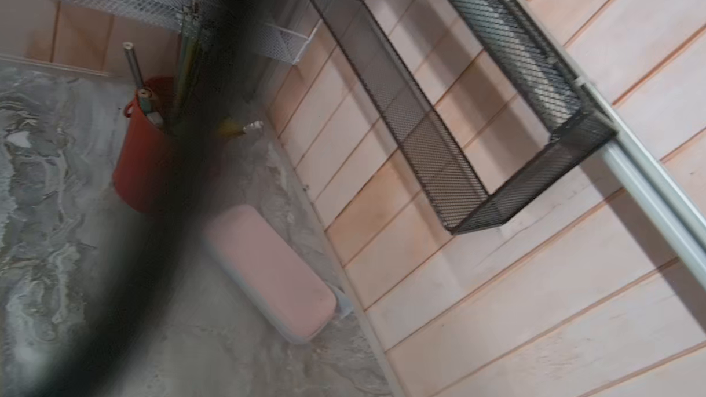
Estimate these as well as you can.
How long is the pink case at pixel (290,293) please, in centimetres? 16.9 cm.
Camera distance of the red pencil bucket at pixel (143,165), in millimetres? 396 mm.
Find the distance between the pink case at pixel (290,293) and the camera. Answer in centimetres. 44.8 cm.
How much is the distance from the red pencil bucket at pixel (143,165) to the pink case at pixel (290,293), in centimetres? 19.4 cm.
